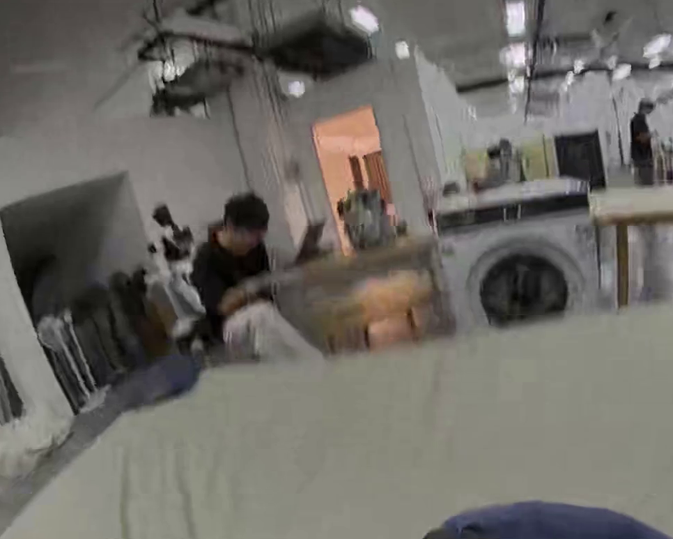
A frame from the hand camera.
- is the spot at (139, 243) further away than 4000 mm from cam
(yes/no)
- Yes
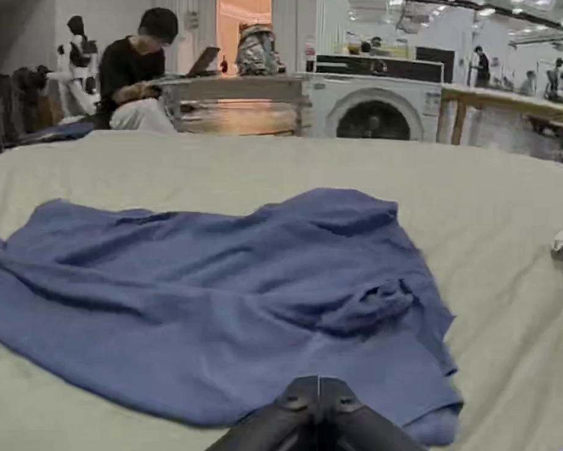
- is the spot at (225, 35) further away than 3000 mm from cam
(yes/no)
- Yes
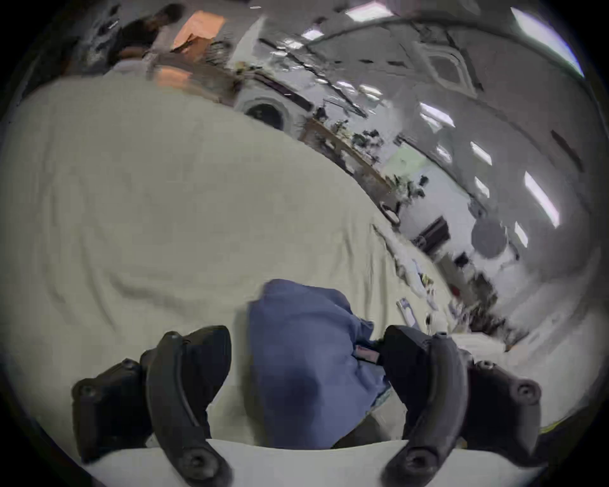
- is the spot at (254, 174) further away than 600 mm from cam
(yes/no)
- No
